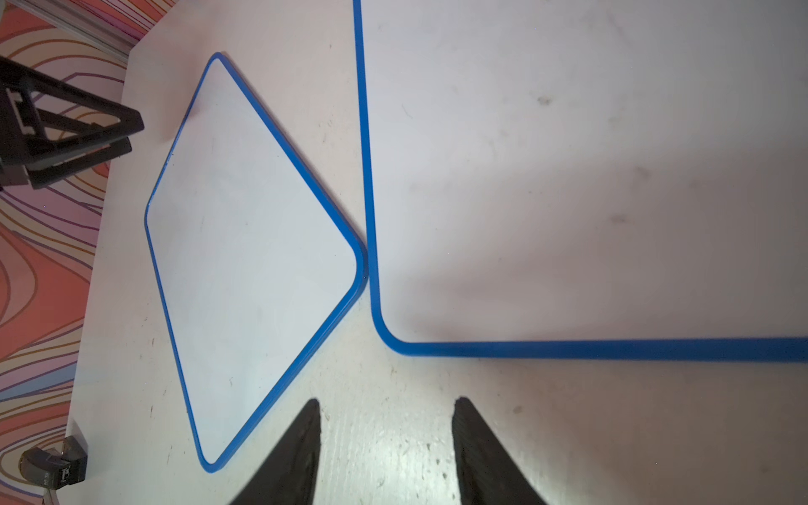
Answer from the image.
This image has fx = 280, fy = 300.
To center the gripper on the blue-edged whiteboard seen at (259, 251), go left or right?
left
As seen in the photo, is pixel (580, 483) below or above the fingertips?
below
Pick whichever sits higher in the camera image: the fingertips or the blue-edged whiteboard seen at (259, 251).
the blue-edged whiteboard seen at (259, 251)
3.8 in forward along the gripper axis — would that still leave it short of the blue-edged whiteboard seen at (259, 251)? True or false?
true
